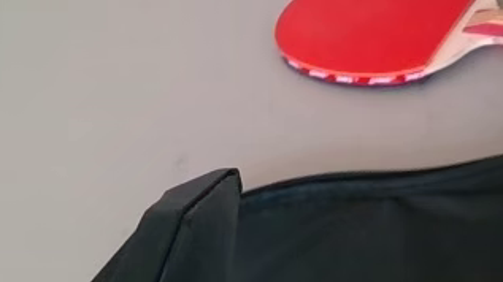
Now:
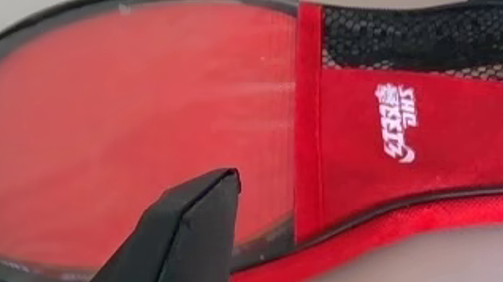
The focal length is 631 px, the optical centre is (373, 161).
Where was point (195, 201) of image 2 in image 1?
on the gripper
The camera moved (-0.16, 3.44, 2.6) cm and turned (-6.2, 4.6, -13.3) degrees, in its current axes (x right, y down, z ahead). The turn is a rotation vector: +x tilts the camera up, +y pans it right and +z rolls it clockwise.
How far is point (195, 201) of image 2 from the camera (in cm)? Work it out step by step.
Match in image 1: it moves with the camera, so can't triangulate
Depth ≈ 10.5 cm
